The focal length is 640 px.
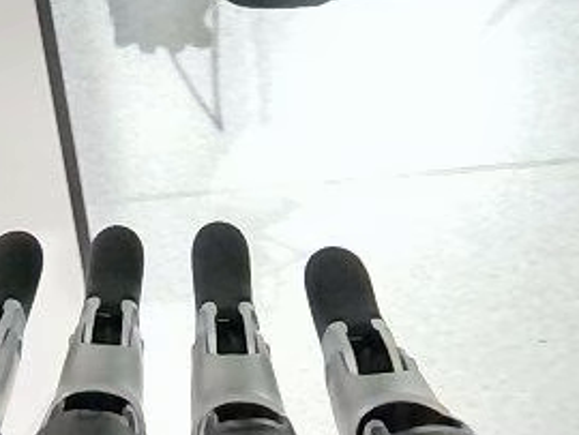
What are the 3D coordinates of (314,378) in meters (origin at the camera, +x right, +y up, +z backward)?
(0.023, -0.158, -0.646)

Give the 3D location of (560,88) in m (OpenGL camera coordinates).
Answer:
(0.200, 0.098, -0.573)

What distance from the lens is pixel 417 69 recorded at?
567 millimetres

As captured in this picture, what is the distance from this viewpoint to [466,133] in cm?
58.2

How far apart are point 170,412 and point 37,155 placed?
1.111ft

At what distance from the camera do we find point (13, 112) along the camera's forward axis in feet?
1.335

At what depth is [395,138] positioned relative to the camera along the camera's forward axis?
0.582 m

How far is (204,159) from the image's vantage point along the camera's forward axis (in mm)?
584

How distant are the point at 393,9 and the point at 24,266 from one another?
0.483 meters

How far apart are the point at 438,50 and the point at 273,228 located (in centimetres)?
19.4

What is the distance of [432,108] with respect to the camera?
1.887 feet

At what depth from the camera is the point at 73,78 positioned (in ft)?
1.826

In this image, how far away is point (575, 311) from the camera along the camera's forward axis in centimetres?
62.5

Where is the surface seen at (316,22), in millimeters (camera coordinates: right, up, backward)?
(18, 160, -555)

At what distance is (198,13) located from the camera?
0.549 metres

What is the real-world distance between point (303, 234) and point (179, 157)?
0.134 meters

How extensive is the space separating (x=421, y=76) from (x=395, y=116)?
1.42 inches

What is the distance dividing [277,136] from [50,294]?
24.7 centimetres
